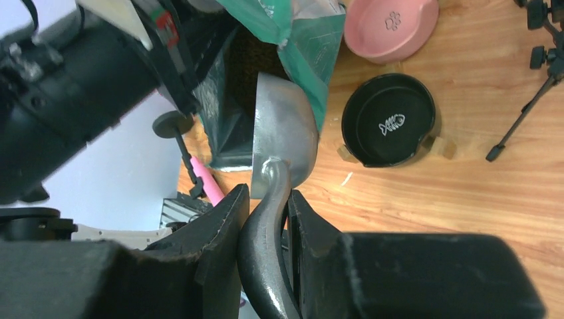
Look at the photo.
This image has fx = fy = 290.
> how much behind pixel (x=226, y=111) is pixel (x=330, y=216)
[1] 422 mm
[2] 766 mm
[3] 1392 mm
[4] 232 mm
[4] 232 mm
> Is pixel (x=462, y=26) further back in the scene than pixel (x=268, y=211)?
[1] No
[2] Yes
[2] Yes
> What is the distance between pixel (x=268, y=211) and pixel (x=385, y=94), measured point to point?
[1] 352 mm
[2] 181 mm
[1] 352 mm
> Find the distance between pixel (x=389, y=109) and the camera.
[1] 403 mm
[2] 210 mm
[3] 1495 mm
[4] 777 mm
[1] 403 mm
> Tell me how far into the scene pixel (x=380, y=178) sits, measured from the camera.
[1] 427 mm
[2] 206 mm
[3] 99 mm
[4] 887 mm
[1] 427 mm
